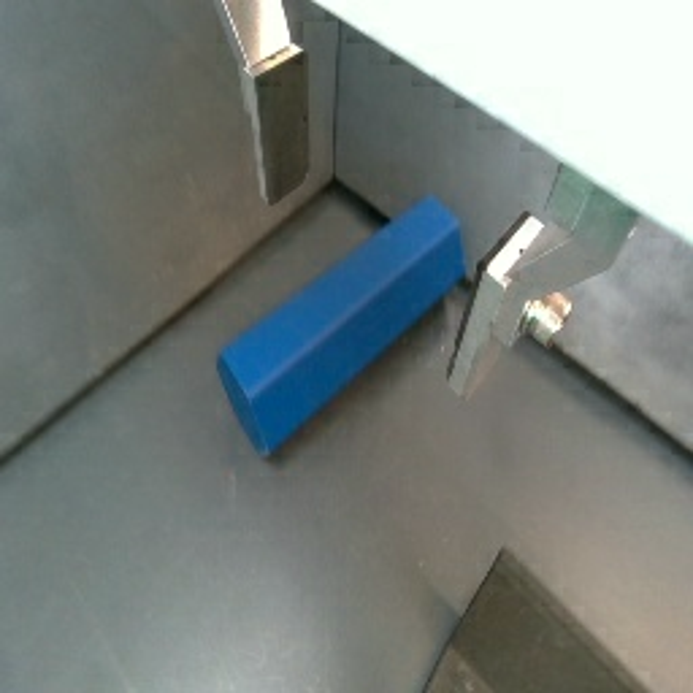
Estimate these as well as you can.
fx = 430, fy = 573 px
please estimate depth for the spot at pixel (477, 529) -> 0.214 m.
Depth comparison between the spot at pixel (550, 477) and the spot at pixel (320, 258): which is farther? -> The spot at pixel (320, 258).
Check: the spot at pixel (353, 285) nearer than 0.1 m to camera? -> Nope.
For the spot at pixel (499, 564) and the spot at pixel (131, 366), whose distance to the camera is larger? -> The spot at pixel (131, 366).
Distance of the spot at pixel (131, 366) relative to the spot at pixel (550, 477)? -> 0.244 m.
0.14 m — is the spot at pixel (669, 280) closer than that to the camera? -> Nope.
